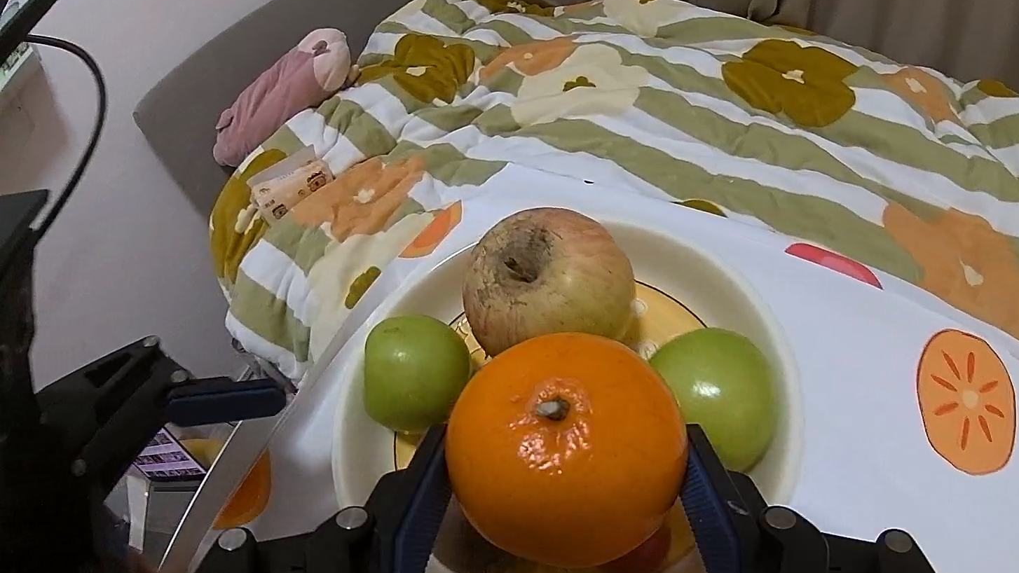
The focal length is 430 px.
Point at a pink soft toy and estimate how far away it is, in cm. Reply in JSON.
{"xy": [280, 88], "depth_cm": 67.3}
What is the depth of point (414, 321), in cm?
17.4
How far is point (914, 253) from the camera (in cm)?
38.1
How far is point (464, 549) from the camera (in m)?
0.154
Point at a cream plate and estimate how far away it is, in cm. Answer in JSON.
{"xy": [697, 285], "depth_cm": 19.0}
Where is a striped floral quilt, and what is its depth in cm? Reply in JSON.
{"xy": [701, 88], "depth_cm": 63.3}
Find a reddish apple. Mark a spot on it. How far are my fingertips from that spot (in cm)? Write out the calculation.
Where the fingertips would meet: pixel (565, 440), depth ~ 12.9 cm
Reddish apple: pixel (547, 281), depth ~ 15.3 cm
Ahead = object depth - fingertip depth = 15.3 - 12.9 = 2.4 cm
Right of the fingertips ~ -0.6 cm
Down from the fingertips ~ -5.1 cm
Distance = sqrt(ahead**2 + right**2 + down**2) = sqrt(2.4**2 + (-0.6)**2 + (-5.1)**2) = 5.7 cm
